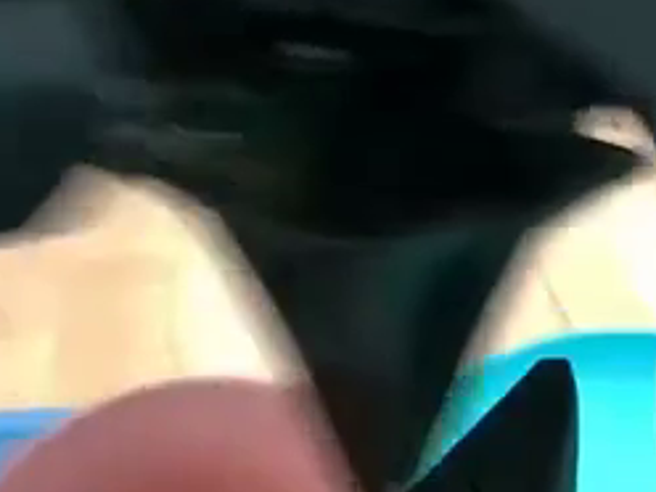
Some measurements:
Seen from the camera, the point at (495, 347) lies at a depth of 0.40 m.
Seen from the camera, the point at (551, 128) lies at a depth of 0.13 m.
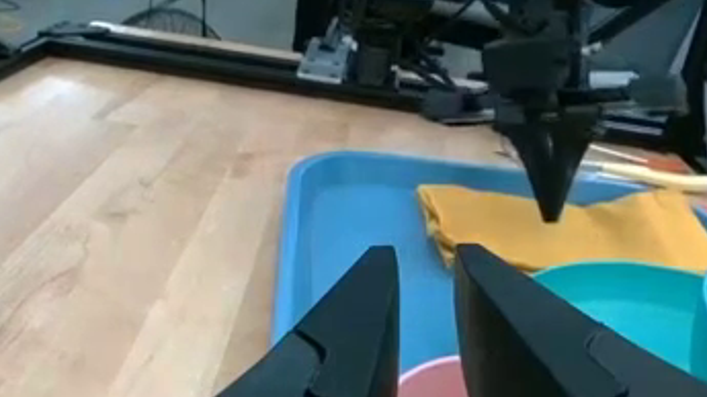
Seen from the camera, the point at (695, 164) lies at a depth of 0.74 m.
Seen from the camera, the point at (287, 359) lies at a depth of 0.07 m.
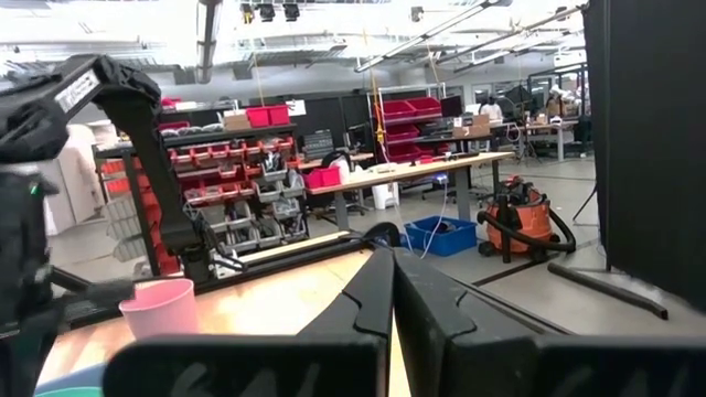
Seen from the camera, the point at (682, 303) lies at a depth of 1.85 m.
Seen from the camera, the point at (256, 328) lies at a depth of 0.54 m.
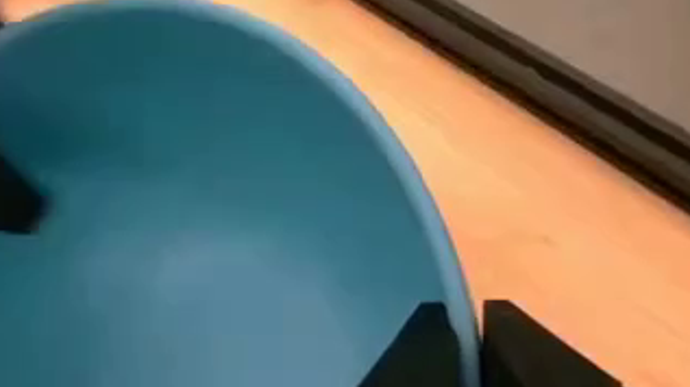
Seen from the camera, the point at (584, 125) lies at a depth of 0.30 m.
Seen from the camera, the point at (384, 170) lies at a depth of 0.12 m.
